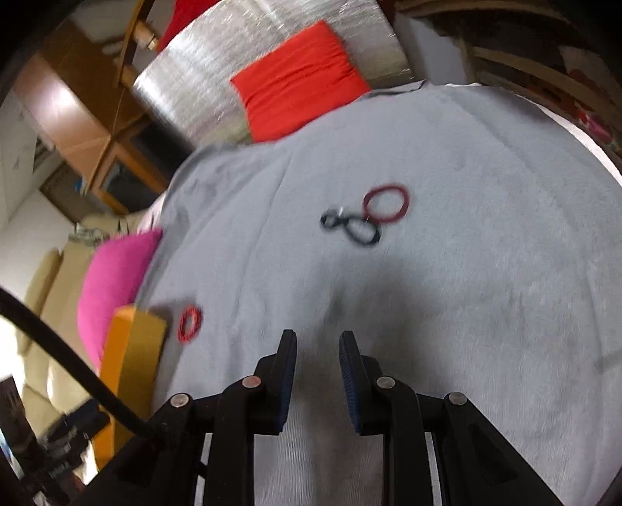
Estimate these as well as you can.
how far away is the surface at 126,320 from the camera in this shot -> Around 40.1 cm.
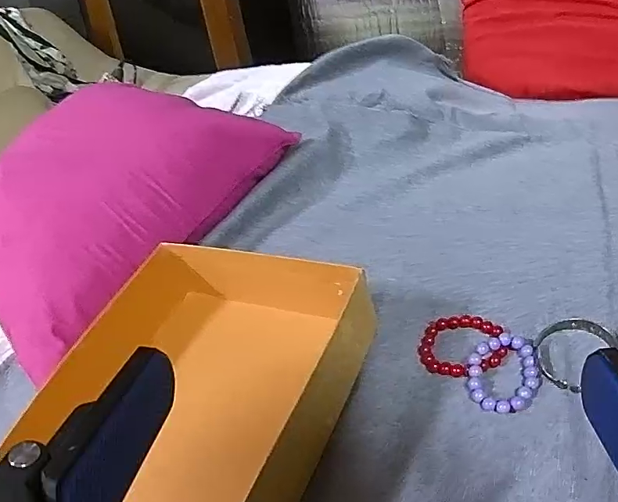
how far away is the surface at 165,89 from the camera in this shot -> Around 88.3 cm.
